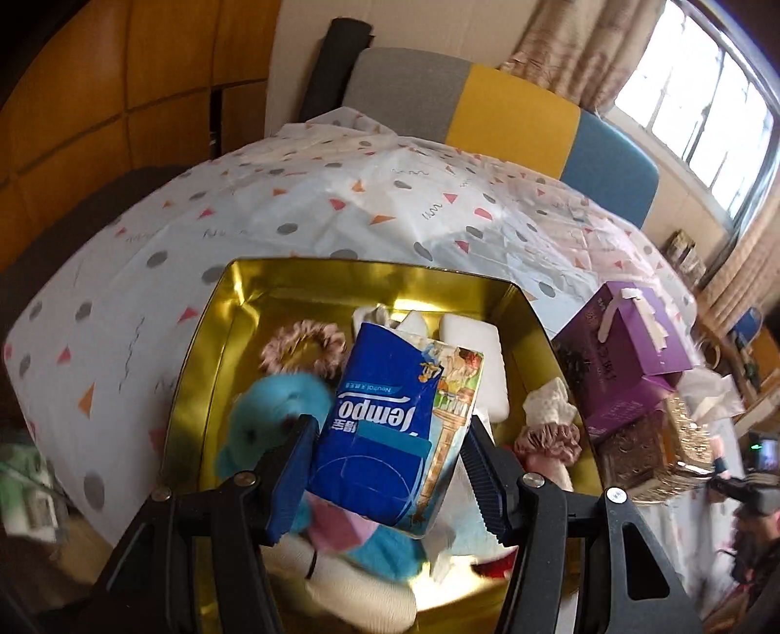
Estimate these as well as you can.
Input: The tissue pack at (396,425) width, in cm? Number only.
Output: 4.7
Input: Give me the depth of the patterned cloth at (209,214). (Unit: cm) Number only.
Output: 35.3
